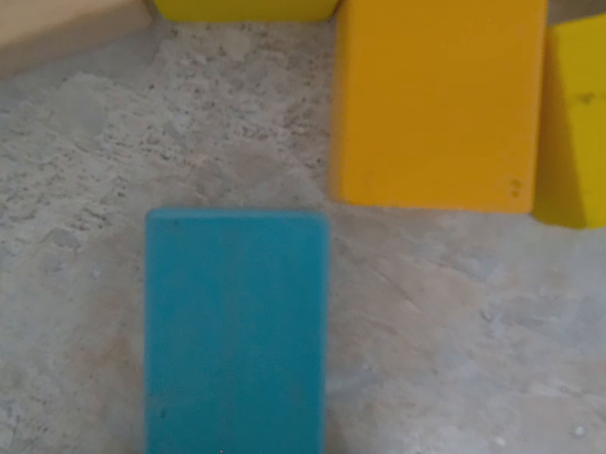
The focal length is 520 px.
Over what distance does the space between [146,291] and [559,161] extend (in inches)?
2.63

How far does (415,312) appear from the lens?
0.305 ft

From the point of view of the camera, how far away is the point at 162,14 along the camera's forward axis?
82 millimetres

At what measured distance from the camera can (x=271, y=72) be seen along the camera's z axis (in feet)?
0.279

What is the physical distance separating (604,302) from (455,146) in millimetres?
40

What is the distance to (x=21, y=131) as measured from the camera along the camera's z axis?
8.2 centimetres

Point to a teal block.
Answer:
[237,393]

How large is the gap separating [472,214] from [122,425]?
0.069 m

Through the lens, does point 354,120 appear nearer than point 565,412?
Yes

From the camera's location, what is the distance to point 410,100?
7.8cm

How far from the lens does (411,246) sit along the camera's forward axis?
9.2 centimetres

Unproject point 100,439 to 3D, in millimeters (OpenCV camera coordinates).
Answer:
(-36, 35, 89)

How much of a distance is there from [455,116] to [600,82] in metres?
0.022

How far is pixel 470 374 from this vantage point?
3.76 inches

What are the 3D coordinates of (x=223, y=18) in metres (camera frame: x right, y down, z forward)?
(-0.013, -0.032, 0.082)

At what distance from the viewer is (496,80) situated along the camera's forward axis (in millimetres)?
79
